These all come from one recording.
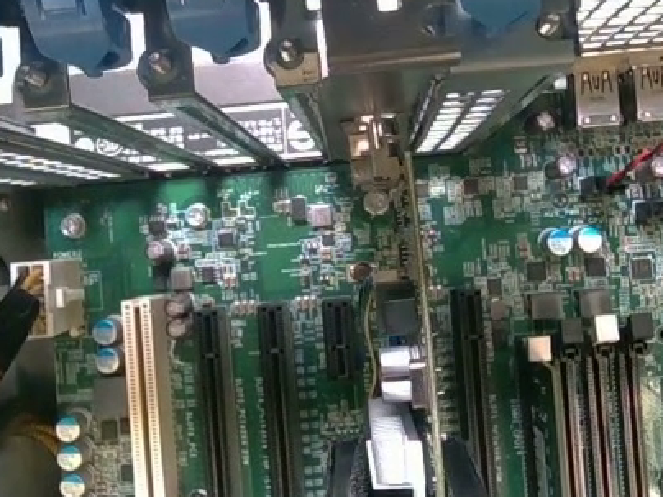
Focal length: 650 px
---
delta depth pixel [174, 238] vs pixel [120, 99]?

3.9 in

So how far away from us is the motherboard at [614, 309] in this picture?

8.1 in

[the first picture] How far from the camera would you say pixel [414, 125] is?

5.9 in

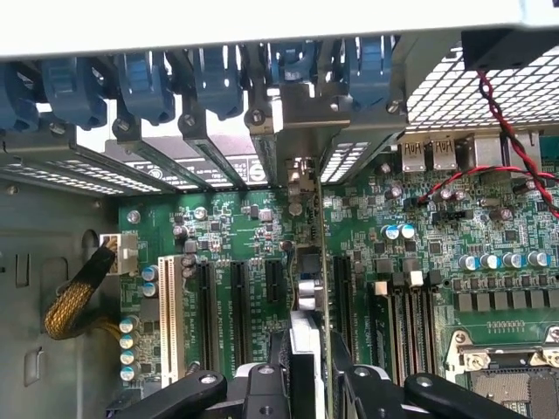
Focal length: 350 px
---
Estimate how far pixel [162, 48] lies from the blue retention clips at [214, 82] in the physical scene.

1.0 in

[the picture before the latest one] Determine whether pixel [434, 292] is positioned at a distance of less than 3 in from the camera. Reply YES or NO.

NO

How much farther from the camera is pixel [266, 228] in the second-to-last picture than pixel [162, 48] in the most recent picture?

5.8 in

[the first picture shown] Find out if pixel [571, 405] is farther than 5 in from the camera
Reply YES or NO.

YES

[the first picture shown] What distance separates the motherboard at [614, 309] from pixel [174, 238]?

5.7 in

